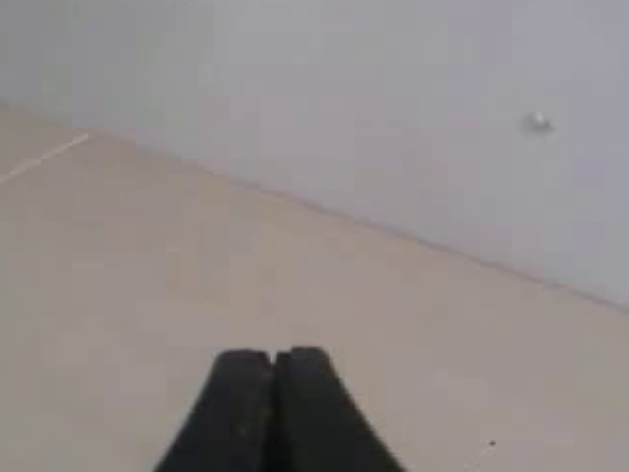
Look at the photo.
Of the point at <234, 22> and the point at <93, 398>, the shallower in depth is the point at <93, 398>.
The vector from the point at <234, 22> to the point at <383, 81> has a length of 15 cm.
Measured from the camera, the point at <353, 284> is 73 cm away.
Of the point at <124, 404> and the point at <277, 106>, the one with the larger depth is the point at <277, 106>.
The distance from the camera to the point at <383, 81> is 69 cm.
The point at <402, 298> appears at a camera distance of 71 cm.
